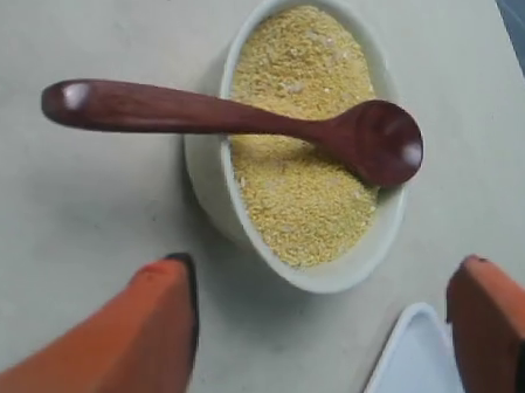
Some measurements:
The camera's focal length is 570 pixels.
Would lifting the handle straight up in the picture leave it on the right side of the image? no
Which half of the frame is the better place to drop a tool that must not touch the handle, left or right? right
